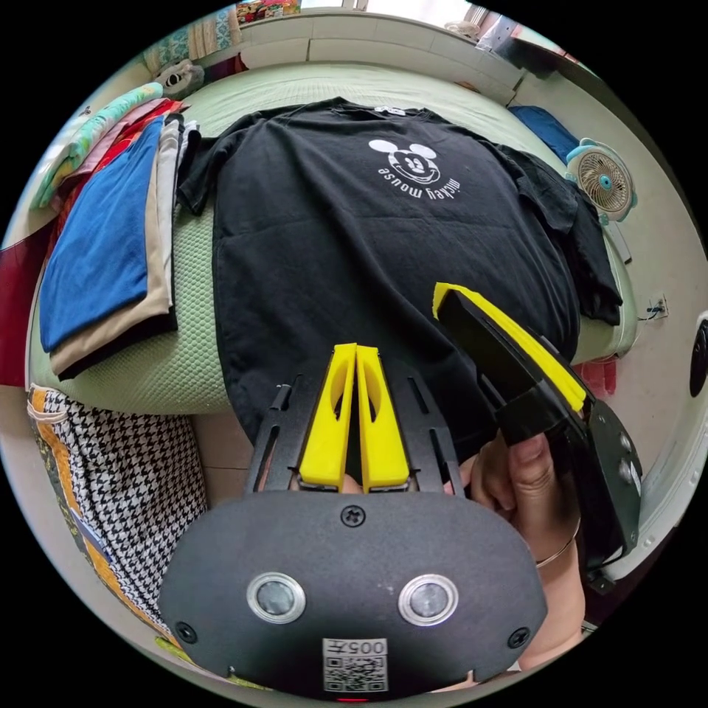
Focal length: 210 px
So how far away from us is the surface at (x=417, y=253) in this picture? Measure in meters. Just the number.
0.202
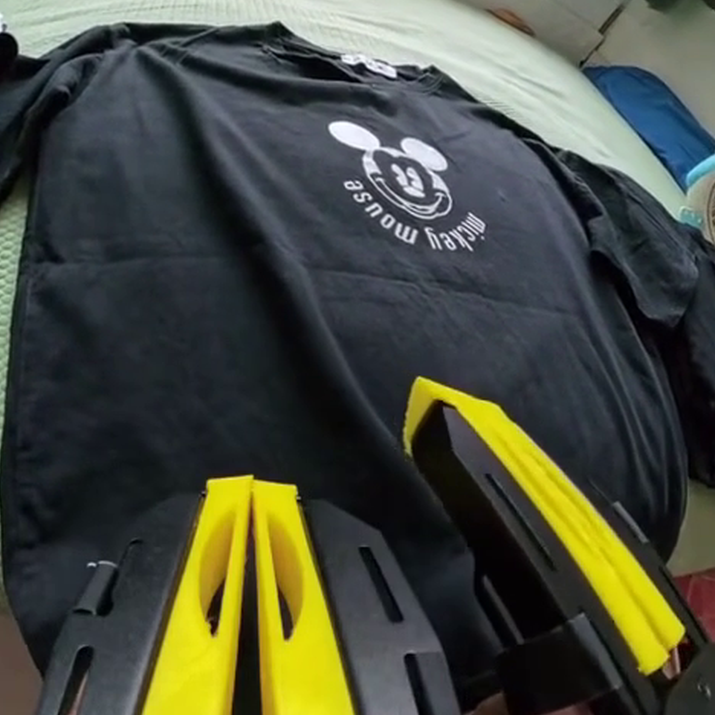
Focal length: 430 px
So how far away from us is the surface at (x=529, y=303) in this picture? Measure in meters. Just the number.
0.350
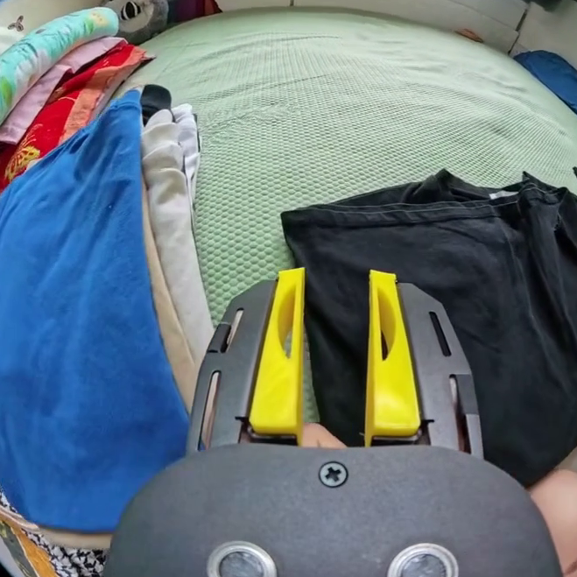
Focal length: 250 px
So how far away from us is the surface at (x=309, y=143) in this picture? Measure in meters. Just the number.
0.255
